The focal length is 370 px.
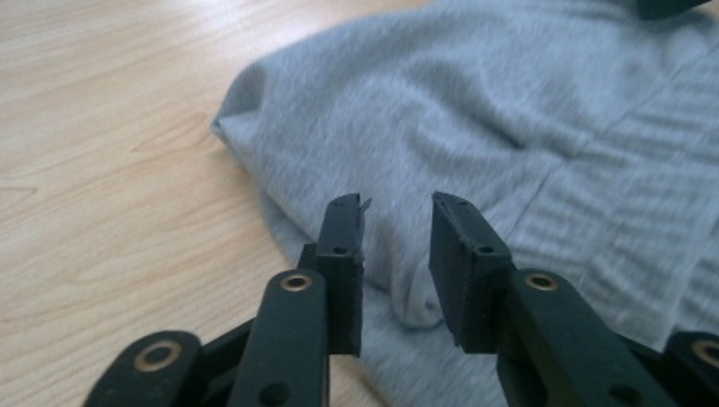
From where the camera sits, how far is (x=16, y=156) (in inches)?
6.21

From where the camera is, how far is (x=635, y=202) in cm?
15.4

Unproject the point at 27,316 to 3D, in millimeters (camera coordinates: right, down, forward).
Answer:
(-109, 37, 120)

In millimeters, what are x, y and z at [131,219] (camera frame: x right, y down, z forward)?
(-90, 6, 144)

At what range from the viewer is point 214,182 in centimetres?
15.8

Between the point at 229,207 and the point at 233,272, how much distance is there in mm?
29

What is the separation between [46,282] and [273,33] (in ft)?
0.58

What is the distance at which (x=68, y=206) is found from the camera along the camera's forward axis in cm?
14.5

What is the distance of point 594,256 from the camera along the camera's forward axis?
13.3cm

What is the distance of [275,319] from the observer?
0.06 m

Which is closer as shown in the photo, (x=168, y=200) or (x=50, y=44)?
(x=168, y=200)

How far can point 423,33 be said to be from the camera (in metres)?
0.15

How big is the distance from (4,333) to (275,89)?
117 millimetres

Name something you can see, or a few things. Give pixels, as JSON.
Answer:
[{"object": "cloth", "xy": [509, 109]}]

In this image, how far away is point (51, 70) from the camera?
0.630ft

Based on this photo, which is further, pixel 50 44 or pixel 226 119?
pixel 50 44

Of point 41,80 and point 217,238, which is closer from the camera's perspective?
point 217,238

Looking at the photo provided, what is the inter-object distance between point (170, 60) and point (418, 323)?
0.20m
